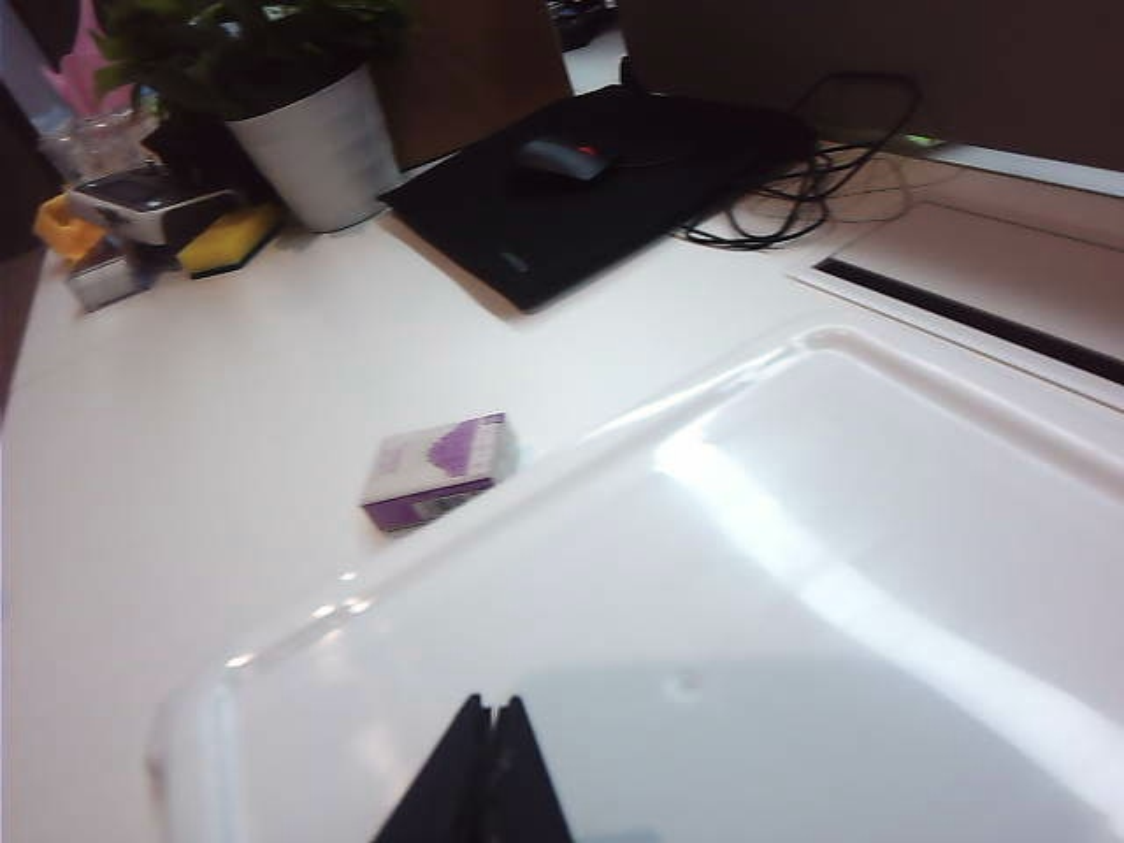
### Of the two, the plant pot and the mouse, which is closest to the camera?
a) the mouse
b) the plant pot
a

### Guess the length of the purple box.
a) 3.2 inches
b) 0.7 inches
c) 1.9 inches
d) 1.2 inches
a

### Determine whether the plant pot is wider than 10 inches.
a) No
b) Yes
a

